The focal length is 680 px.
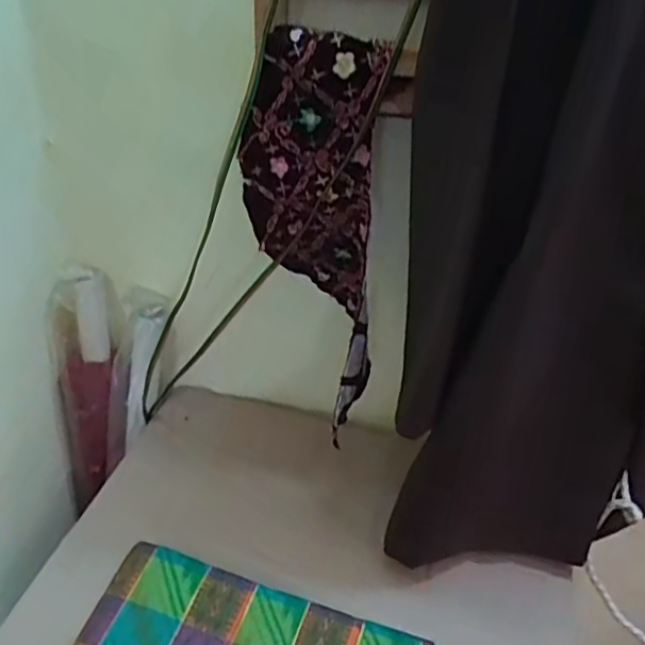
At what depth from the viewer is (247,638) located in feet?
1.811

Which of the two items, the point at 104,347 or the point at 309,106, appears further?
the point at 104,347

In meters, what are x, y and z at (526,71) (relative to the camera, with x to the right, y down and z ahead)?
(0.105, -0.129, 0.352)

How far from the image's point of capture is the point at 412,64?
46.1 cm

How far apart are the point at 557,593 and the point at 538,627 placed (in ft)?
0.121

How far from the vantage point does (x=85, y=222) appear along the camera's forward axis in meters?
0.687

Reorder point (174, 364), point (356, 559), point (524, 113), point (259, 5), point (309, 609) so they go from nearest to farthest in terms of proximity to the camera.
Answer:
point (524, 113) → point (259, 5) → point (309, 609) → point (356, 559) → point (174, 364)

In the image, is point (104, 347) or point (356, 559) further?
point (104, 347)

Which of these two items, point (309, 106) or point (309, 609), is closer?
point (309, 106)

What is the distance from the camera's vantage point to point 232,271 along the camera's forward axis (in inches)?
24.44

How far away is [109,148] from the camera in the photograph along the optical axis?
53.6 cm

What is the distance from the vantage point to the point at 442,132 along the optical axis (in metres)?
0.470

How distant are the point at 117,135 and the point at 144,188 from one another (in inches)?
1.76

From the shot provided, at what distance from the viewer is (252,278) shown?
2.024ft

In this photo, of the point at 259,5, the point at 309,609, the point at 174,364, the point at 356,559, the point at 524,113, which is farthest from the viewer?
the point at 174,364

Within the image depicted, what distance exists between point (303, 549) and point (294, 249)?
10.99 inches

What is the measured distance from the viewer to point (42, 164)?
0.646 m

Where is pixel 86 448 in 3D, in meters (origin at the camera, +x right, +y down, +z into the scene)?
(-0.271, 0.145, 0.782)

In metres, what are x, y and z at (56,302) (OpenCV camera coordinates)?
(-0.269, -0.020, 0.691)

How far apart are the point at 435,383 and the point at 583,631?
0.990 ft

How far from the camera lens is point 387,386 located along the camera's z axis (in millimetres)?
806

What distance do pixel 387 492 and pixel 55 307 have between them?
392 millimetres
